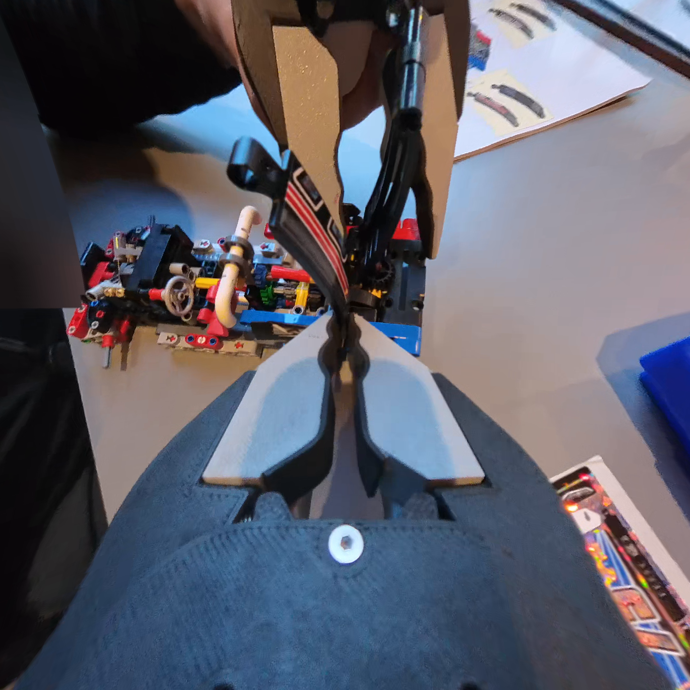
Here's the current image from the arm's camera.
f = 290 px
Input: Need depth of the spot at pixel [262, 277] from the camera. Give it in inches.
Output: 7.1 in.
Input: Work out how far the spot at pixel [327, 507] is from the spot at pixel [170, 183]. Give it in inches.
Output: 12.3 in.
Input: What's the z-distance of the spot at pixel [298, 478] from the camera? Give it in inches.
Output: 2.7 in.
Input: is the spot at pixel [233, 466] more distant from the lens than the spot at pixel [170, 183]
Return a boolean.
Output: False
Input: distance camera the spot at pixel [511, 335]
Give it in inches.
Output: 7.8 in.
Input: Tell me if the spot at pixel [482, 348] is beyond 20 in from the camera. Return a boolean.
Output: False
